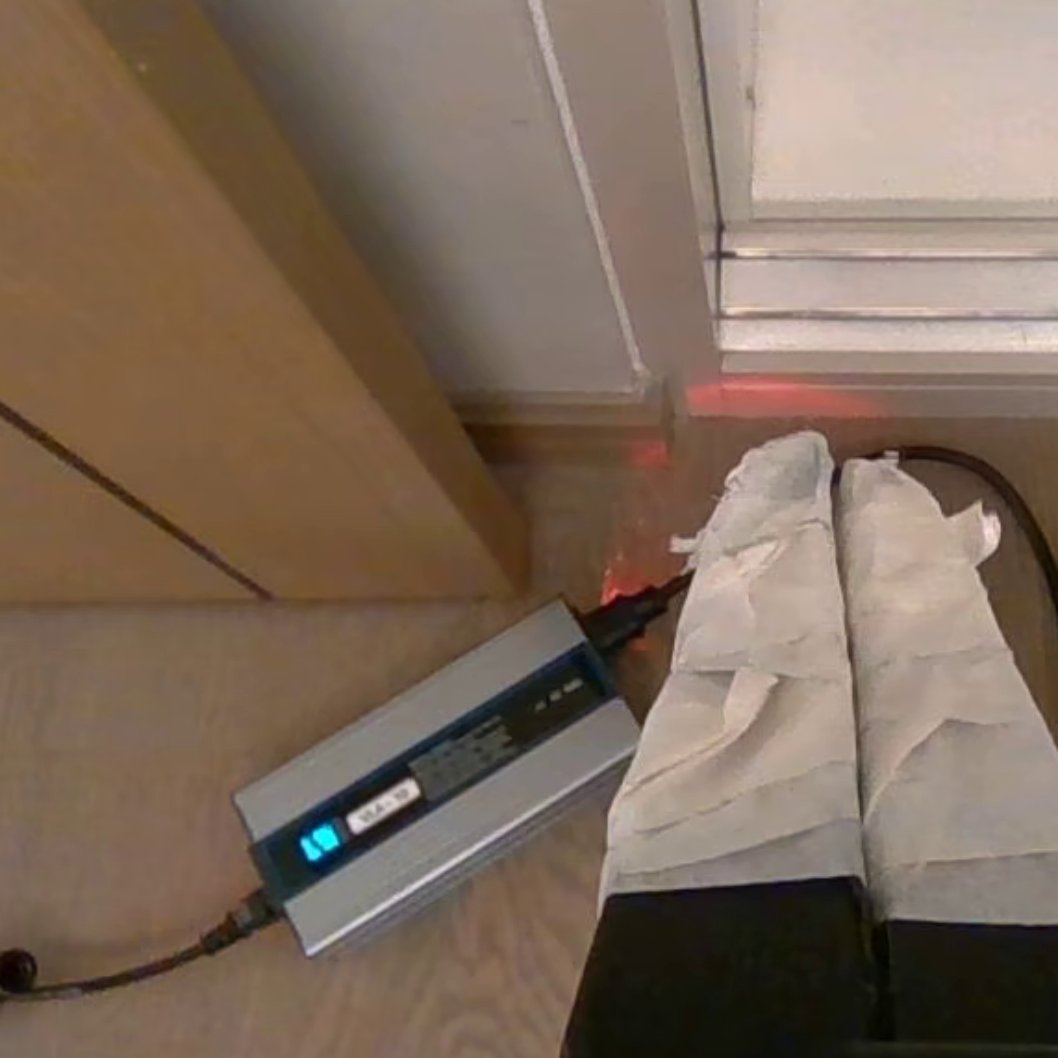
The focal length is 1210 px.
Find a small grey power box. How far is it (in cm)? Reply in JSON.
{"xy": [469, 760], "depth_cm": 67.5}
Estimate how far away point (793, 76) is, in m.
0.790
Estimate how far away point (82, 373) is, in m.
0.471
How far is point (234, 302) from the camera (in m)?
0.421
